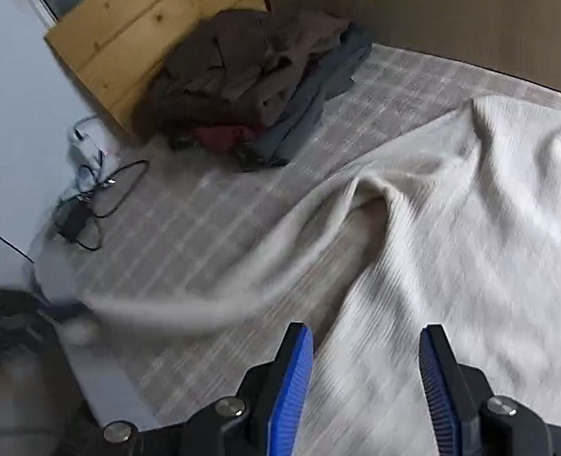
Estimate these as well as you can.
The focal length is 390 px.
[INFO] deeper object, the cream knitted sweater near <539, 230> vs the pine board near <157, 10>: the pine board
[INFO] the checked bed cover near <213, 217> camera range: 45.6 centimeters
[INFO] farther from camera (the surface at <352, 111> vs the surface at <371, 428>): the surface at <352, 111>
[INFO] the surface at <448, 402> distance to camera: 7.3 centimeters
